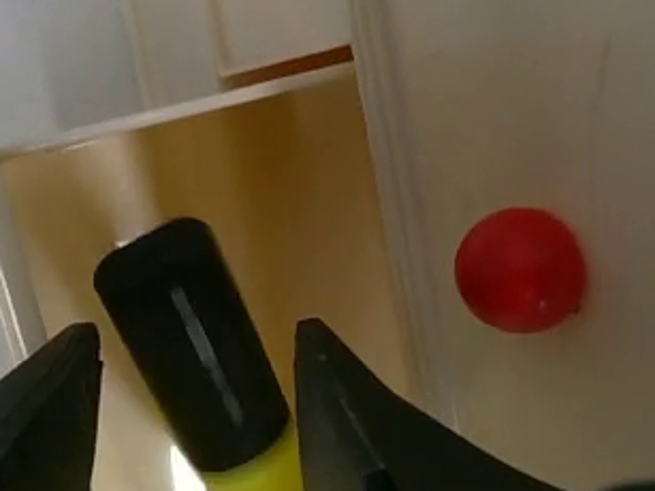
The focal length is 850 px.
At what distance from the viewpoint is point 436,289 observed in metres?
0.160

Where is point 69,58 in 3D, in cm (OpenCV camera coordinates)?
(-9.1, -6.6, 28.8)

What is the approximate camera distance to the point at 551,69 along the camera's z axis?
0.120 metres

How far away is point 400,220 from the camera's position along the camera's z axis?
0.164m

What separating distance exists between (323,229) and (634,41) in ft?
0.406

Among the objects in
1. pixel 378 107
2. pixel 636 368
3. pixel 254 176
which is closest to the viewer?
pixel 636 368

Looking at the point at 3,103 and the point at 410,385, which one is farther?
the point at 3,103

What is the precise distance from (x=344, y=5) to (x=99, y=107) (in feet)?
0.513

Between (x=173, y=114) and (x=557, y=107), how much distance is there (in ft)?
0.232

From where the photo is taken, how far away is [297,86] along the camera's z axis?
0.168m

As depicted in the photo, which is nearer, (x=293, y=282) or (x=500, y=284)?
(x=500, y=284)

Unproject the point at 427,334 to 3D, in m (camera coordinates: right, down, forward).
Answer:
(0.019, 0.017, 0.166)

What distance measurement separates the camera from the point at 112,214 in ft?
0.707

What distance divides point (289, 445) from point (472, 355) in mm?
48

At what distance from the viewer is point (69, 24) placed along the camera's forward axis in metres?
0.287

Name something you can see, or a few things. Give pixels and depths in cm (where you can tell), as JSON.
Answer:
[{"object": "open drawer", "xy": [308, 171]}, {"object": "red knob", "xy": [521, 267], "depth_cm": 12.6}, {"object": "black-and-yellow marker", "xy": [190, 353], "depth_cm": 16.7}]

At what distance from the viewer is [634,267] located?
117 mm

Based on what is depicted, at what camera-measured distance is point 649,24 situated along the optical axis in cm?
10.4
